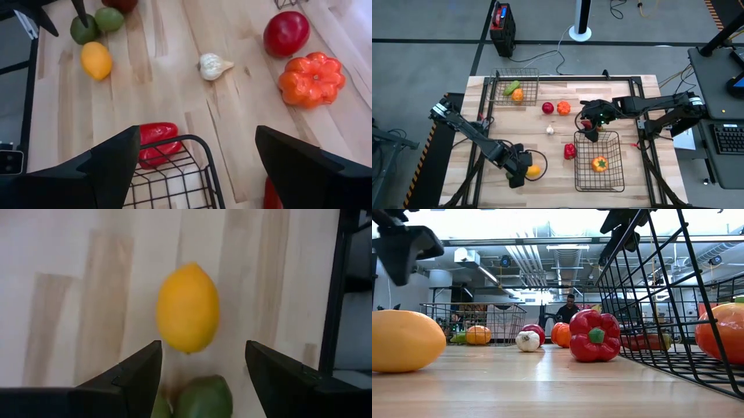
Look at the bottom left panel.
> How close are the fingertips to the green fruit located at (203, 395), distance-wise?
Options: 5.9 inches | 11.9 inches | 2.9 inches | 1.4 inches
2.9 inches
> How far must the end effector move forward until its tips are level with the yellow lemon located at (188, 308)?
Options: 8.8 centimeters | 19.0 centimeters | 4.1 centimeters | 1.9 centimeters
4.1 centimeters
